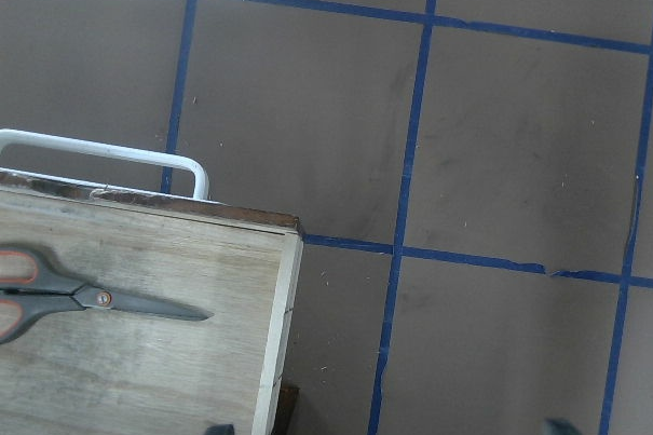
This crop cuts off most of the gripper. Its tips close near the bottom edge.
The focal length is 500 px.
Query: remaining fingertip advance to the scissors @ (35,291)? Use a full sentence.
Result: The along-axis distance from the fingertips to the scissors @ (35,291) works out to 23.0 cm.
Query: In the left-right direction, how far is the white handle @ (8,135) from the fingers? Use a full sentence.
Result: The sideways correction needed to align the end effector with the white handle @ (8,135) is 26.9 cm to the left.
Query: Identify whether the scissors @ (35,291) is left or right of the gripper in the image. Use a full sentence.
Result: Relative to the gripper, the scissors @ (35,291) are on the left.
